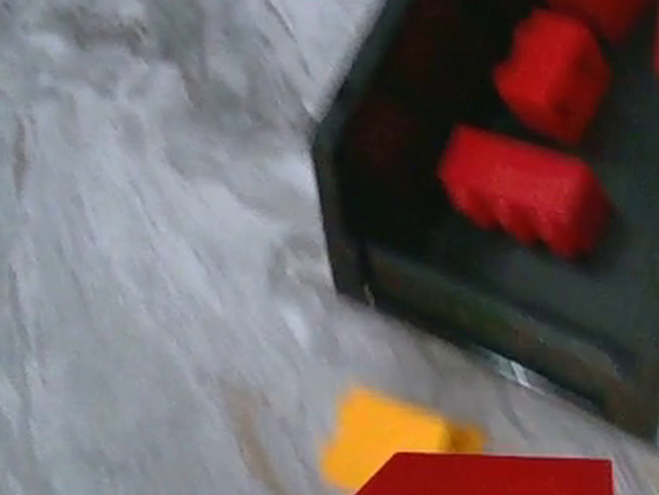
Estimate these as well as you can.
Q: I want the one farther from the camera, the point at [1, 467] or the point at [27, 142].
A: The point at [27, 142].
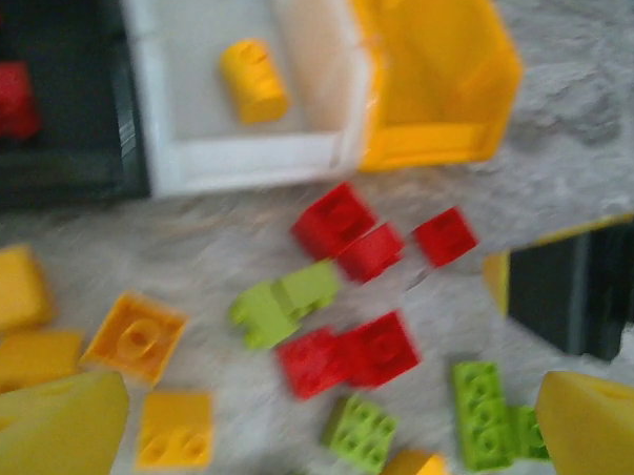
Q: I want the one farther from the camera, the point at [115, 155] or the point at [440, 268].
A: The point at [440, 268].
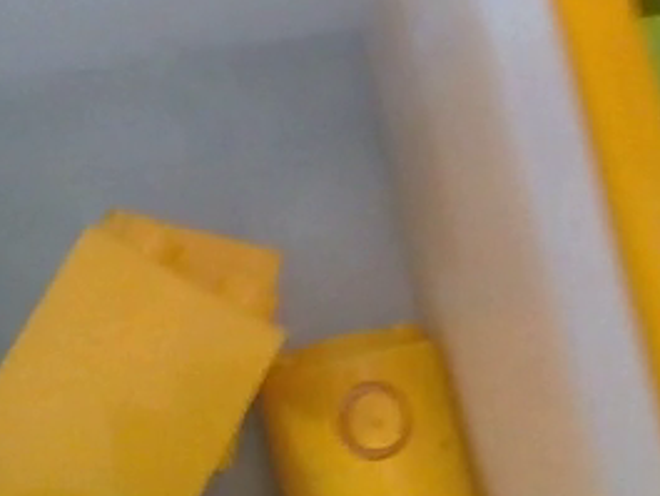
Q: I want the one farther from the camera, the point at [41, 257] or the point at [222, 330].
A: The point at [41, 257].
